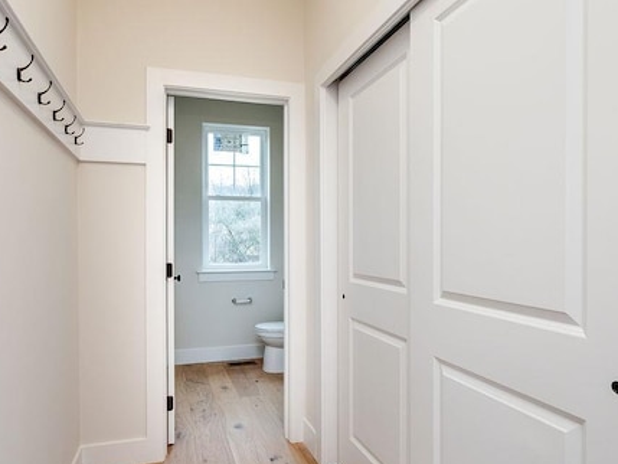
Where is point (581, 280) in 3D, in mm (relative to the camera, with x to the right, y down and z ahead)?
(545, 99, 870)

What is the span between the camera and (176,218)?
3572mm

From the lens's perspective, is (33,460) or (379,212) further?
(379,212)

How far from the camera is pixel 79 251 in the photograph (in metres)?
1.89

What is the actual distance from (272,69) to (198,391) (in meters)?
2.28

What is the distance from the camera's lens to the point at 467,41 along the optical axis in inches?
45.7

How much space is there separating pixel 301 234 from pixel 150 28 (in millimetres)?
1321

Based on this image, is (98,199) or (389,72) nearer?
(389,72)

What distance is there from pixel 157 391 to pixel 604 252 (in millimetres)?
1926

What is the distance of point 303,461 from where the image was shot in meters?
2.05

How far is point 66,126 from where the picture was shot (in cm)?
153

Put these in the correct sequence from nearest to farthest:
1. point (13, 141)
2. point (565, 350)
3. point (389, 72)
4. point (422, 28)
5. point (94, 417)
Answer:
point (565, 350) → point (13, 141) → point (422, 28) → point (389, 72) → point (94, 417)

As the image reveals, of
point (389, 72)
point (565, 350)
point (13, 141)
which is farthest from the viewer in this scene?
point (389, 72)

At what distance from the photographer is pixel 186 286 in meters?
3.63

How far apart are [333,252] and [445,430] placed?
972 mm

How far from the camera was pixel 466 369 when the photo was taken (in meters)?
1.16

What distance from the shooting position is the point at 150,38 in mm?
2048

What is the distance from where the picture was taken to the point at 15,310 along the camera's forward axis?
42.2 inches

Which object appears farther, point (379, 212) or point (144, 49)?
point (144, 49)

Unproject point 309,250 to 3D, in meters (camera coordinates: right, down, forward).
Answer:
(-0.01, 0.10, 2.24)

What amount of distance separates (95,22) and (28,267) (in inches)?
54.9

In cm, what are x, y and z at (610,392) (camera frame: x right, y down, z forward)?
(56, 30, 81)

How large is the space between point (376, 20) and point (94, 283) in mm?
1698
